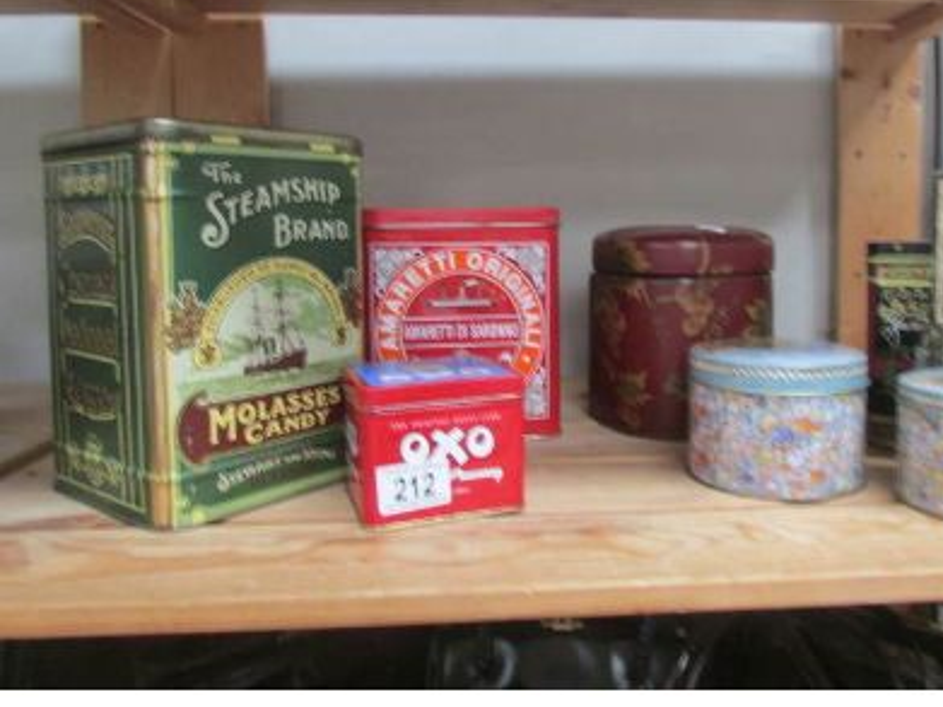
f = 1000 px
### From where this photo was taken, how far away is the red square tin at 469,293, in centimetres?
Around 61.8 cm

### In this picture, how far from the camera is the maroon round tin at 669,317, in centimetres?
Around 62.5 cm

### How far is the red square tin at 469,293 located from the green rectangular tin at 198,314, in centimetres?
Around 17.5 cm

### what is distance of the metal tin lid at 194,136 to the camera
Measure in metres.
Around 0.483 m

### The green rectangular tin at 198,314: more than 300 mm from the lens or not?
Yes

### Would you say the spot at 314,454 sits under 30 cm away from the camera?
No

